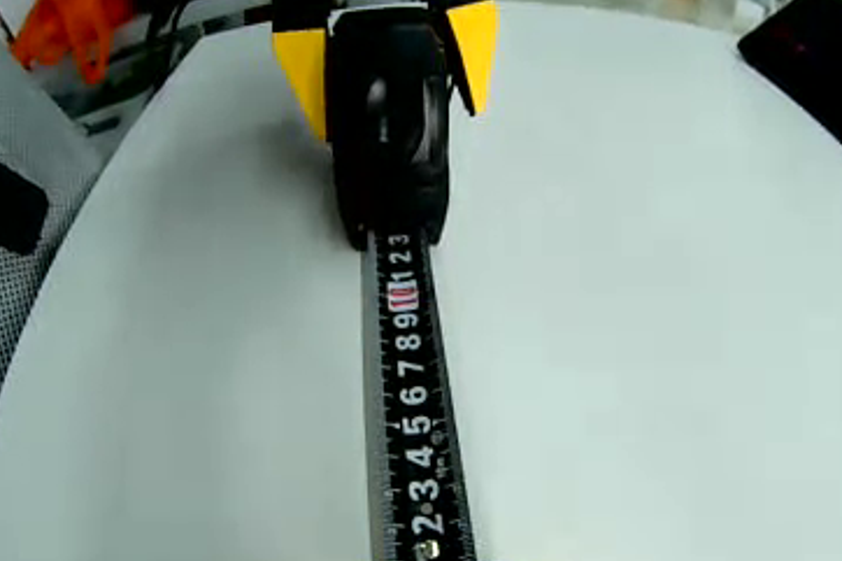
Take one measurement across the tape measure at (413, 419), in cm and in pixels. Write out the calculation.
Physical size ≈ 2.6 cm
Edge pixels: (369, 426), (451, 414)
Apparent size = sqrt((451 - 369)^2 + (426 - 414)^2) = 83 px
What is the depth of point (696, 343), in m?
0.175
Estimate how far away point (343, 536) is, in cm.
13.5
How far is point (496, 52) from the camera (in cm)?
33.7
